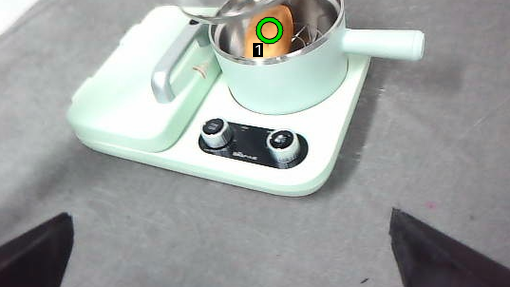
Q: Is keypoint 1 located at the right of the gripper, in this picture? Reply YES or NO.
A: YES
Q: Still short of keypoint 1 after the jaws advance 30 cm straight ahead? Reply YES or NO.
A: YES
